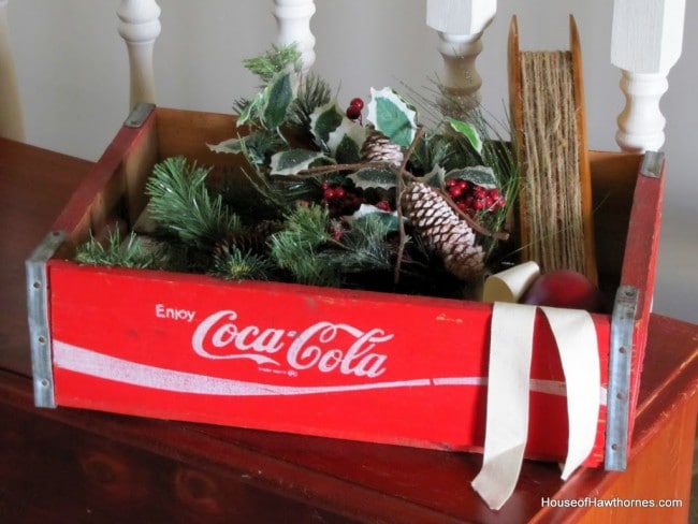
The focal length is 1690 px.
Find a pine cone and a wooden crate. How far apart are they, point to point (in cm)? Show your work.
Pine cone: pixel (444, 231), depth ≈ 136.3 cm
Wooden crate: pixel (307, 325), depth ≈ 128.4 cm
Offset across the image ≈ 13.0 cm
Depth offset = 136.3 − 128.4 = 7.9 cm
Total distance = √(offset across the image² + depth offset²) = √(13.0² + 7.9²) = 15.2 cm
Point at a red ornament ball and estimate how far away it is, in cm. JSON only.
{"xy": [565, 291], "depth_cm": 130.1}
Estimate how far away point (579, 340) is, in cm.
123.4
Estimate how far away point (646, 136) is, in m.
1.509
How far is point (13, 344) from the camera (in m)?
1.473
